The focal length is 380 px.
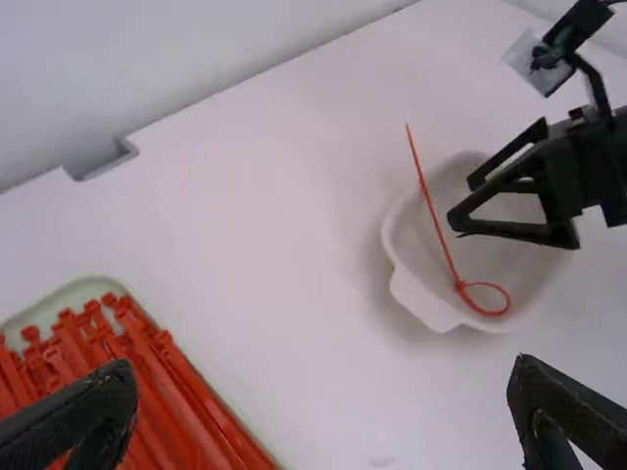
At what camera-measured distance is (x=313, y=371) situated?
0.289m

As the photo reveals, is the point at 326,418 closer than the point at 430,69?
Yes

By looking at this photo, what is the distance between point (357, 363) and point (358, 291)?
2.49 inches

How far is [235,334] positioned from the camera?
296mm

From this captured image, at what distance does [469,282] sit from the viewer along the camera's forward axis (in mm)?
354

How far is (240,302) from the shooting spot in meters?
0.312

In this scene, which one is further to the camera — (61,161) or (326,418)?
(61,161)

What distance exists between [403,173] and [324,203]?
10.4cm

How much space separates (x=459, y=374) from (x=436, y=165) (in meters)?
0.199

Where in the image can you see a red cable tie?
(459, 279)

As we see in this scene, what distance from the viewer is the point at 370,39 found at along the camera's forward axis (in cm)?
58.8

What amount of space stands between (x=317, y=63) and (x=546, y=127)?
333 mm

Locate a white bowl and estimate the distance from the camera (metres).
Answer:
(416, 295), 0.292 metres

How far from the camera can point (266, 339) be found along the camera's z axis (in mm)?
298

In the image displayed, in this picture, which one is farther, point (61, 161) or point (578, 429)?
point (61, 161)

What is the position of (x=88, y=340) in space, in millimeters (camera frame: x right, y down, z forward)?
(-166, 72, 269)

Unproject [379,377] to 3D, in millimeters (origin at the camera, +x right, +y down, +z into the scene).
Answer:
(44, 107, 294)

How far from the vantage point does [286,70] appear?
509mm

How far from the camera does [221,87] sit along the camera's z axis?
0.481 meters
